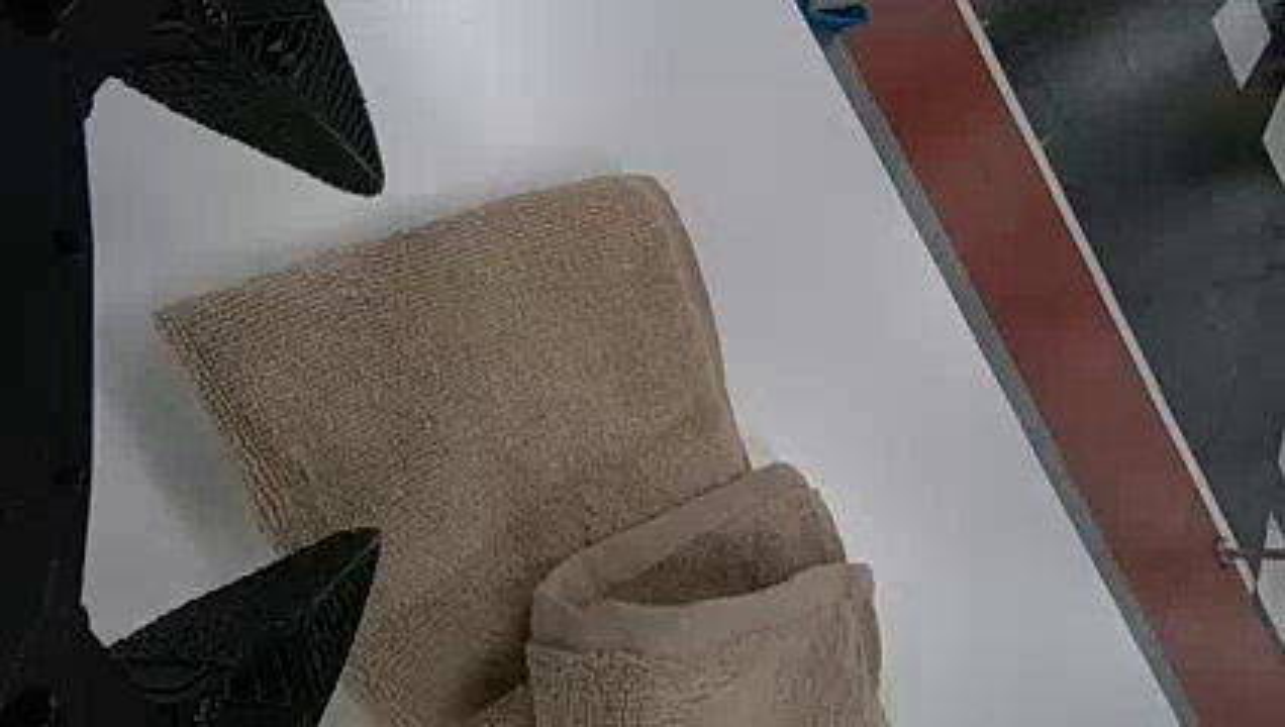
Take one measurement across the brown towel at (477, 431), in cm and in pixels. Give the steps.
Real size ≈ 17.1 cm
Edge pixels: (271, 537), (708, 313)
Size in pixels = √((708 - 271)² + (537 - 313)²) = 491 px
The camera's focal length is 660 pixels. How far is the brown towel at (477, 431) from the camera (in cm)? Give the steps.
Distance = focal length · real size / size in pixels = 660 · 17.1 / 491 = 23.0 cm
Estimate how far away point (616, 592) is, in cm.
22.7
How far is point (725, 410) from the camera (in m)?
0.273
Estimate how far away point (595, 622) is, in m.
0.190
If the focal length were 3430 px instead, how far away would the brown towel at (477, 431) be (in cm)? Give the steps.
Distance = focal length · real size / size in pixels = 3430 · 17.1 / 491 = 119.5 cm
